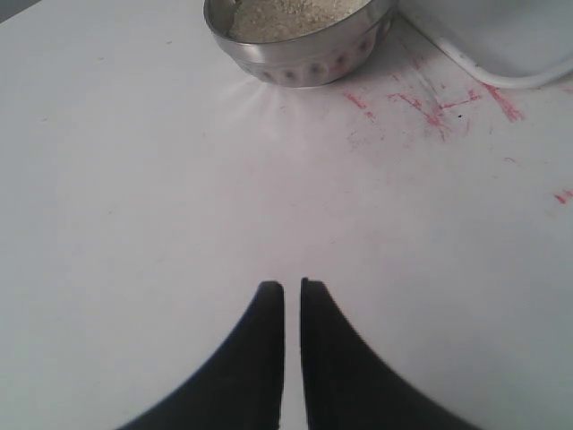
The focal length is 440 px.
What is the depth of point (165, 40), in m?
0.54
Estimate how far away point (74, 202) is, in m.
0.42
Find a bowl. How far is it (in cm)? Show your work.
Location: (319, 57)
Edges: (218, 43), (375, 43)
Size in pixels = 375 - 218 = 157 px
Physical size ~ 12.6 cm
Distance = focal length * physical size / size in pixels = 440 * 12.6 / 157 = 35.3 cm
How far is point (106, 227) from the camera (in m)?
0.39
